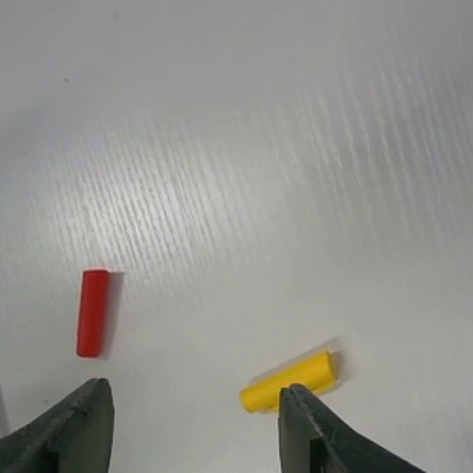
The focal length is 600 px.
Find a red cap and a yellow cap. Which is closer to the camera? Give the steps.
Red cap: pixel (93, 299), depth ≈ 27.7 cm
Yellow cap: pixel (315, 373), depth ≈ 23.7 cm
Compare the depths: 23.7 < 27.7
Closer to the camera: yellow cap
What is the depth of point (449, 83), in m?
0.217
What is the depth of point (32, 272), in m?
0.300
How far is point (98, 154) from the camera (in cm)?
28.0
